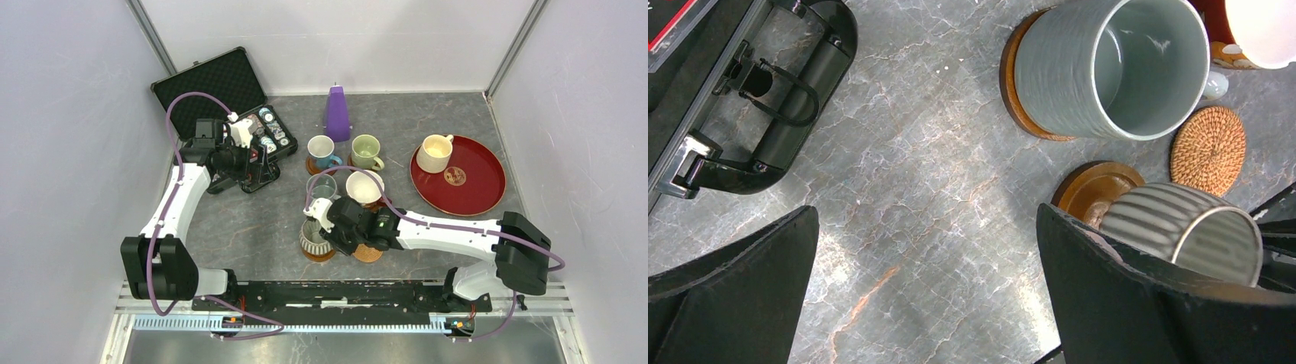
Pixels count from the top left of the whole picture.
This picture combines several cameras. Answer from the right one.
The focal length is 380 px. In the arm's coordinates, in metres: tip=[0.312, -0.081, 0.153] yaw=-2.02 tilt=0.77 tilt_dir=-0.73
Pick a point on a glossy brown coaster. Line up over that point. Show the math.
Glossy brown coaster: pixel (1089, 189)
Spot straight below the gripper: (876, 162)
Offset right in the image ≈ 0.187 m
Offset up in the image ≈ -0.030 m
Image right, in the arm's axes = (cos(yaw), sin(yaw)) = (cos(-2.02), sin(-2.02)) = (-0.434, -0.901)
Image up, in the arm's axes = (-sin(yaw), cos(yaw)) = (0.901, -0.434)
Move = offset right * image right + offset up * image up = 0.187 * (-0.434, -0.901) + (-0.030) * (0.901, -0.434) = (-0.108, -0.155) m
New position = tip + move = (0.312, -0.081) + (-0.108, -0.155) = (0.204, -0.236) m
Length of the move = sqrt((-0.108)^2 + (-0.155)^2) = 0.189 m
Lined up before moving (within 0.02 m)? 0.189 >= 0.02, so no
